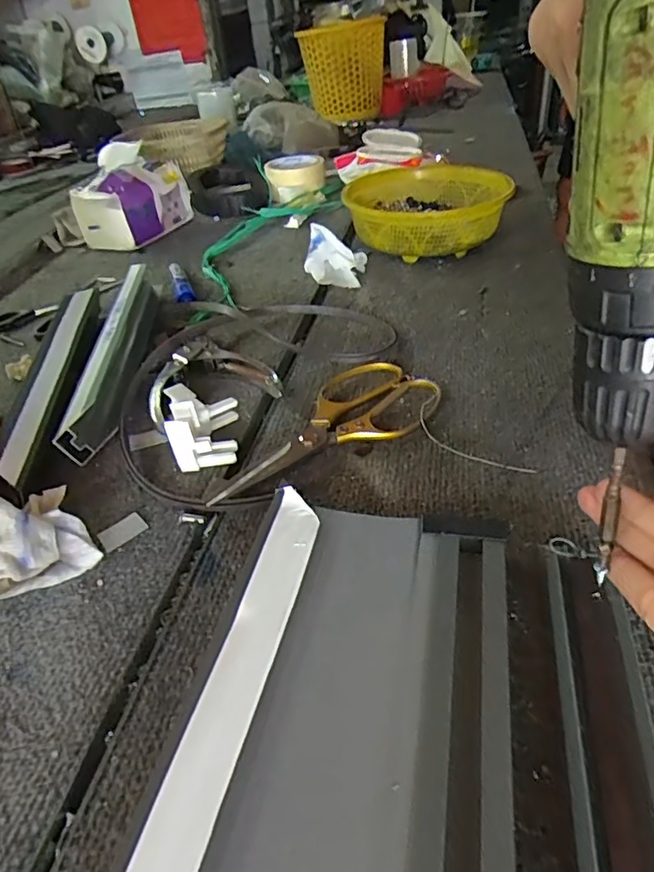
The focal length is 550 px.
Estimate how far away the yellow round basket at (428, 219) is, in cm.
66.7
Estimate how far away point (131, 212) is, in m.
0.727
